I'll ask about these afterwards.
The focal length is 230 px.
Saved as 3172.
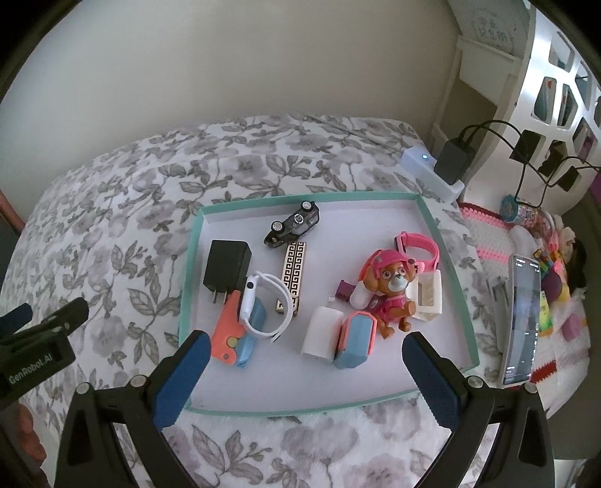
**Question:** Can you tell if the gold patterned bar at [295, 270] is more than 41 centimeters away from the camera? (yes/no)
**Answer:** no

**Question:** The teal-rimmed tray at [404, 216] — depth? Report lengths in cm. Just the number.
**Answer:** 29.2

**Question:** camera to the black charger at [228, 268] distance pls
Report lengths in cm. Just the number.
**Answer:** 22.5

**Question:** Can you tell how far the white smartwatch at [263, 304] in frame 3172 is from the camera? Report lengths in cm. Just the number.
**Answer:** 23.5

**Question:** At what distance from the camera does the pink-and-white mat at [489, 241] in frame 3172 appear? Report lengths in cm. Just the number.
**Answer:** 29.6

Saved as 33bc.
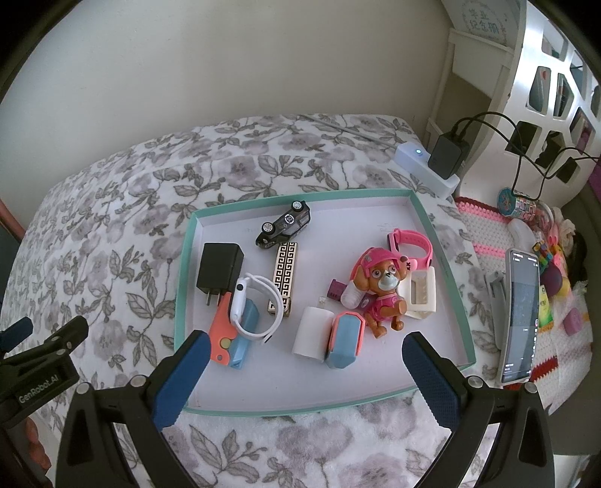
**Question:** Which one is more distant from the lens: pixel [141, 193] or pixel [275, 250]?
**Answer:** pixel [141, 193]

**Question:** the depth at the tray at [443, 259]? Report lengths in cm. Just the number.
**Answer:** 23.1

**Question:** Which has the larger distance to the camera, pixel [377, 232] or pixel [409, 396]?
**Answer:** pixel [377, 232]

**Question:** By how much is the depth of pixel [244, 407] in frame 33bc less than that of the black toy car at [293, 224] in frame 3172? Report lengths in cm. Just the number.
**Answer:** 6.1

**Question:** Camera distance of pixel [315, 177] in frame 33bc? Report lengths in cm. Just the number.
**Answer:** 32.8

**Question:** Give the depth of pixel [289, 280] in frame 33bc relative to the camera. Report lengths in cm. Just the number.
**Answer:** 23.2

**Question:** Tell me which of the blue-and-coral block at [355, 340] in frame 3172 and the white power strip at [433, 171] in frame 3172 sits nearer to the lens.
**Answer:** blue-and-coral block

